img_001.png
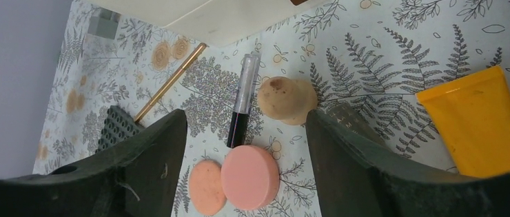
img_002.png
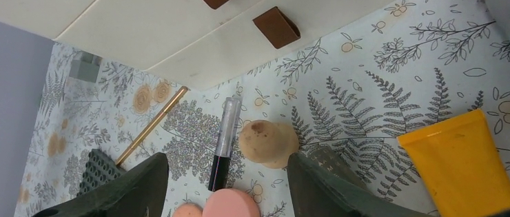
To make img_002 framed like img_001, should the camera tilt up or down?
down
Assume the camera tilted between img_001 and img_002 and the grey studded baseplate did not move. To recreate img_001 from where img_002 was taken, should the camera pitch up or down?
down
